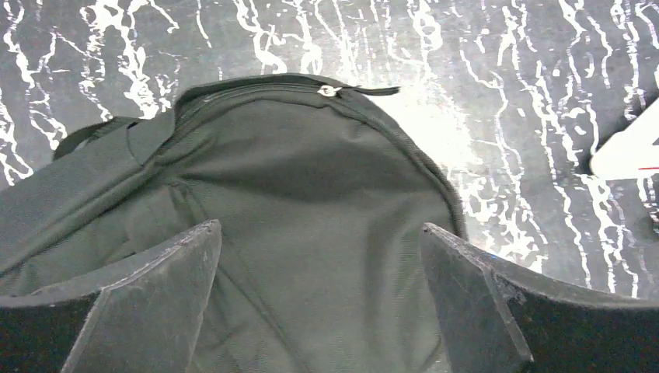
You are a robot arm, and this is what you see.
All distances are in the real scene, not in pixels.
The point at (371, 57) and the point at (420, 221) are 6 inches apart.
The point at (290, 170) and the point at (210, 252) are 7 inches apart.
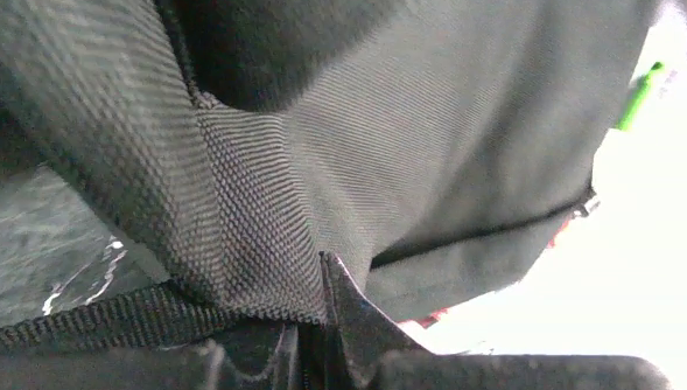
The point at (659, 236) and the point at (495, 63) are 27 inches apart.
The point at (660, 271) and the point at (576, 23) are 26 inches apart.
